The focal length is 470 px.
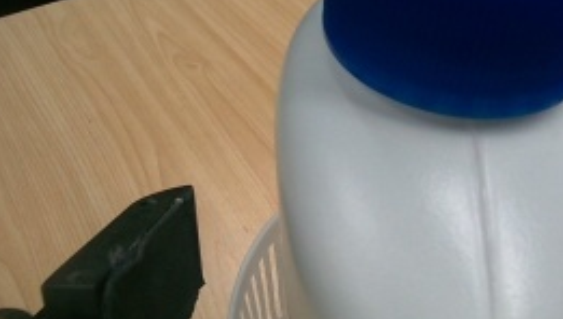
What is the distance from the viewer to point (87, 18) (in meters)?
0.463

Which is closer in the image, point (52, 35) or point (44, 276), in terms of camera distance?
point (44, 276)

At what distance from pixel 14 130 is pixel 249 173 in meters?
0.179

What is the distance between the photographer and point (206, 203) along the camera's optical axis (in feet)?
1.020

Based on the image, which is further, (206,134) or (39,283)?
(206,134)

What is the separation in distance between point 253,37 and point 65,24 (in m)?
0.172

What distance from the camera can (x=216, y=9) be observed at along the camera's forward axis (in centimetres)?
46.4

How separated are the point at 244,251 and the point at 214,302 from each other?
3.6 centimetres

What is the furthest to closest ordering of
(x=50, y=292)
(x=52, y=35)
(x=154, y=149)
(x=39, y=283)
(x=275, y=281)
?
(x=52, y=35) → (x=154, y=149) → (x=39, y=283) → (x=275, y=281) → (x=50, y=292)

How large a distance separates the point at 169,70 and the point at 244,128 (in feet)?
0.316

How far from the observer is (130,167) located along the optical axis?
336 millimetres

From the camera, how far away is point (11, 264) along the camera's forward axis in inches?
11.43

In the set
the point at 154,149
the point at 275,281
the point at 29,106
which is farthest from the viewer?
the point at 29,106

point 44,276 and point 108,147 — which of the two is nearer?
point 44,276

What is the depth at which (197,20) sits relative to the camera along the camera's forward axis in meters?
0.454

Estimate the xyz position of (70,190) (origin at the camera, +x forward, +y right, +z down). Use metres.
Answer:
(0.326, -0.137, 0.021)

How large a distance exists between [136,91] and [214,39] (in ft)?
0.286

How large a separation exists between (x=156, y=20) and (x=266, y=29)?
0.103m

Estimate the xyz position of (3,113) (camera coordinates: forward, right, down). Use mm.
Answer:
(380, -206, -34)

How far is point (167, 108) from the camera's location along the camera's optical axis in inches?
14.73

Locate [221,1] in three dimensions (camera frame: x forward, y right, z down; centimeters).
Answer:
(47.5, -5.7, -15.4)

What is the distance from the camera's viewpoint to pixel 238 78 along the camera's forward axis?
1.292 feet

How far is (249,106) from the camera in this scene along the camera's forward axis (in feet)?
1.215
